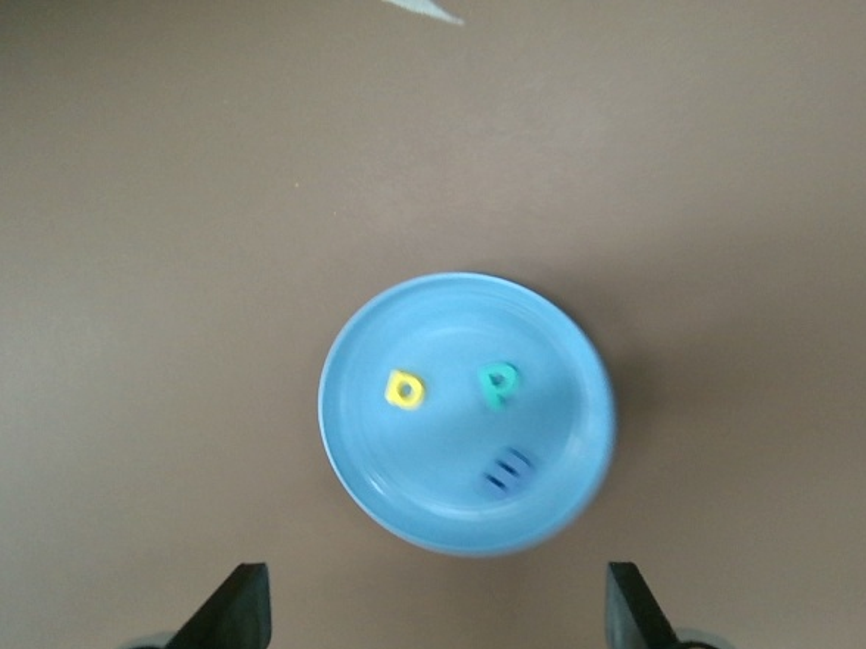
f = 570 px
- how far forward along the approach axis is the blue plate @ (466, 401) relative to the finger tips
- I'd say 9 inches.
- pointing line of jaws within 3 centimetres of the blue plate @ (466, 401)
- Yes
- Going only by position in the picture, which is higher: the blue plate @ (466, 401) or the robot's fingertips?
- The blue plate @ (466, 401) is higher in the picture.
